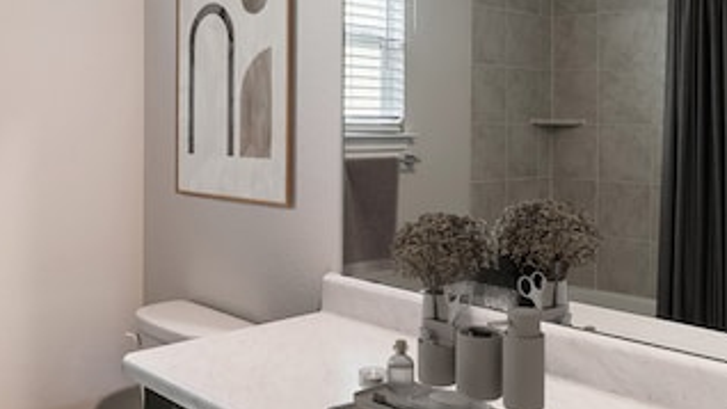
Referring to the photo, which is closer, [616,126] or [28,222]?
[616,126]

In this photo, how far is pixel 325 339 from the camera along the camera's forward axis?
5.31 feet

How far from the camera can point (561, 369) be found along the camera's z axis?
1390 mm

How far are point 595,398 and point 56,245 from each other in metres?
1.73

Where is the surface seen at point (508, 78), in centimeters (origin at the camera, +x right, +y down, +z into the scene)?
(29, -25, 149)

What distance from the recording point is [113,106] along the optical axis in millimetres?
2422

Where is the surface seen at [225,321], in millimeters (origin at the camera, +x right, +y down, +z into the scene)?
(-397, 332, 2123)

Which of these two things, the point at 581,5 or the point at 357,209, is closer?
the point at 581,5

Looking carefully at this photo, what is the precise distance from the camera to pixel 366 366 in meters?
1.44

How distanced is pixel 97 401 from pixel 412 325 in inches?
52.2

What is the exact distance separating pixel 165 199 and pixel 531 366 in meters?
1.58

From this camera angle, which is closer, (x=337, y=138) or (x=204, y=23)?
(x=337, y=138)

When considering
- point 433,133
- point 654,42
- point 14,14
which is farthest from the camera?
point 14,14

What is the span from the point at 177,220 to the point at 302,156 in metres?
0.65

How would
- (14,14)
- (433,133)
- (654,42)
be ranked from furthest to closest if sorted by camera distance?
(14,14)
(433,133)
(654,42)

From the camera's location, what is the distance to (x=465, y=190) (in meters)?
1.59

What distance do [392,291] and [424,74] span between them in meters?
0.50

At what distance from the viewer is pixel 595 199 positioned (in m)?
1.37

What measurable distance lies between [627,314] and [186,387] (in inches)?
30.9

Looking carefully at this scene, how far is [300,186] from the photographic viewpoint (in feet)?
6.38

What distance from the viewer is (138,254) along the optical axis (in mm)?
2532

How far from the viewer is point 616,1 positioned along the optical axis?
4.35ft

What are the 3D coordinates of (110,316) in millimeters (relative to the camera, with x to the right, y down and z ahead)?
(-846, 374, 2473)
